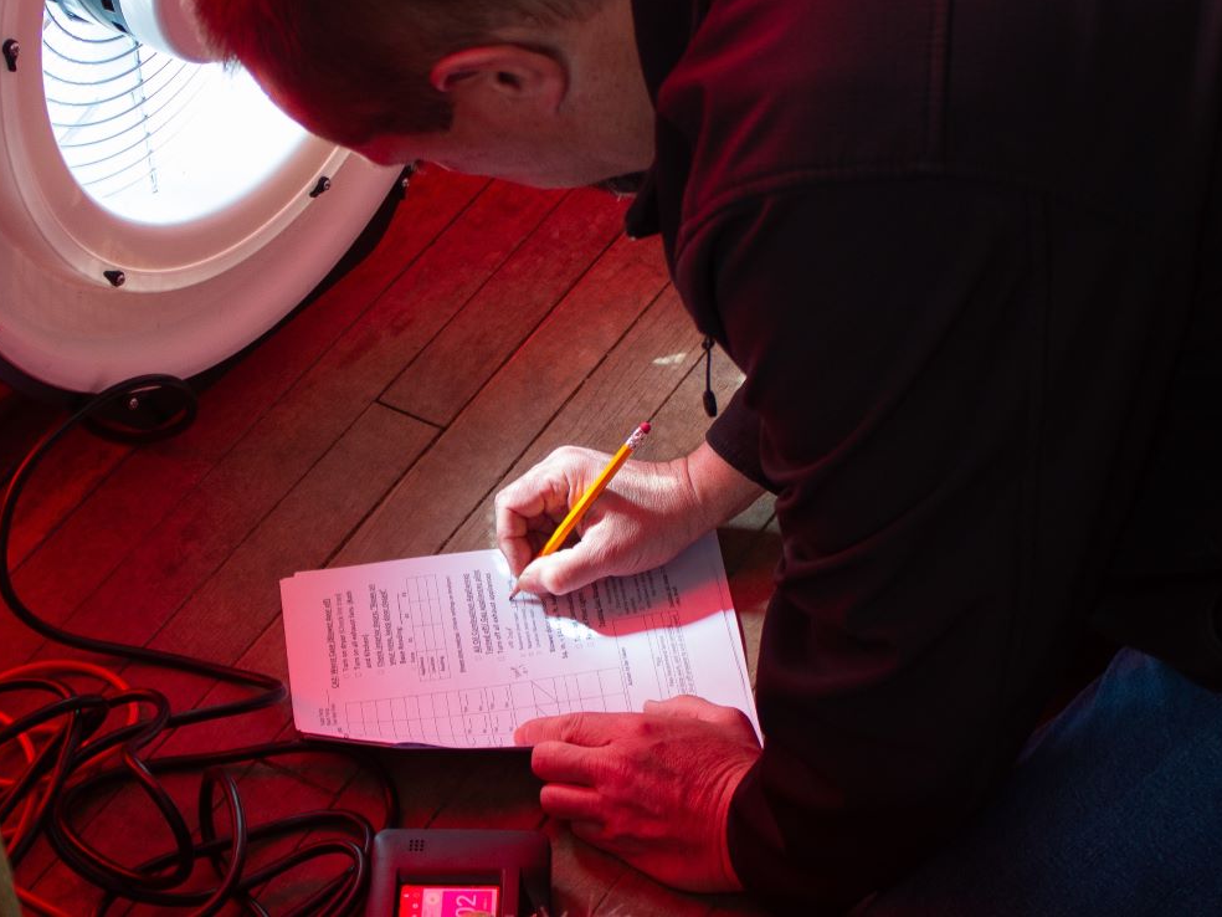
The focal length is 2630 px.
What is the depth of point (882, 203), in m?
1.166
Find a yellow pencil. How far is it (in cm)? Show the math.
Pixel: (588, 497)
Endpoints: (513, 593), (647, 424)
Size in pixels = sqrt((647 - 513)^2 + (593 - 424)^2) = 216 px
True size ≈ 13.0 cm
Distance = focal length * true size / size in pixels = 2630 * 13.0 / 216 = 158.3 cm
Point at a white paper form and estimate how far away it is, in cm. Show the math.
Pixel: (502, 645)
Endpoints: (292, 655), (740, 636)
Size in pixels = sqrt((740 - 292)^2 + (655 - 636)^2) = 448 px
True size ≈ 27.0 cm
Distance = focal length * true size / size in pixels = 2630 * 27.0 / 448 = 158.5 cm
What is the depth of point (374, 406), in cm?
180.1
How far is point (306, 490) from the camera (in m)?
1.738
